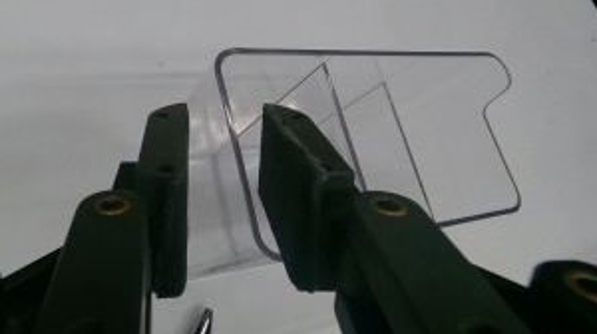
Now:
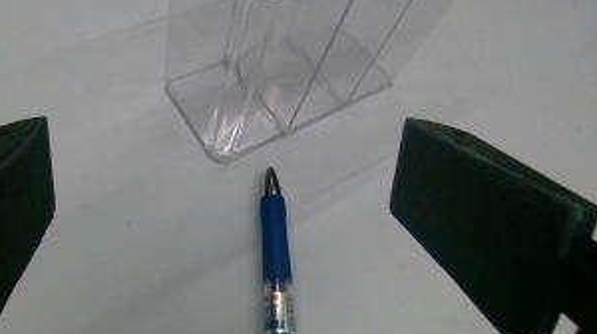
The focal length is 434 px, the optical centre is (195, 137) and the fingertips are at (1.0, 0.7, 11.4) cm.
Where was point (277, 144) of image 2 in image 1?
[228, 274]
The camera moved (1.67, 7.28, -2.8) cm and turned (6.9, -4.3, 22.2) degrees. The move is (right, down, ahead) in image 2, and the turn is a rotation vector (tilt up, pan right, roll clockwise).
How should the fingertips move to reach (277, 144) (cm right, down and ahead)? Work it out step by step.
Same point in image 1: (228, 274)
Lens distortion: small
Corrected for the turn = (228, 274) rotated by (-6.9, 4.3, -22.2) degrees = (325, 304)
Shift in y = 304 - 144 = 160 px
Pixels from centre = 304 - 137 = 167 px
Depth = (focal length * move down - pixels from centre * move ahead) / shift = (434 * 7.28 - 167 * (-2.8)) / 160 = (3159.52 - (-467.6)) / 160 = 3627.12 / 160 = 22.7 cm
Right of the camera = (x - centre x) * depth / focal length = (277 - 195) * 22.7 / 434 = 4.3 cm
Down from the camera = (y - centre y) * depth / focal length = (144 - 137) * 22.7 / 434 = 0.4 cm
Offset = (right, down, depth) - fingertips = (4.3, 0.4, 22.7) - (1.0, 0.7, 11.4) = (3.3, -0.3, 11.3) cm
Would closing now pinch that exact spot? no
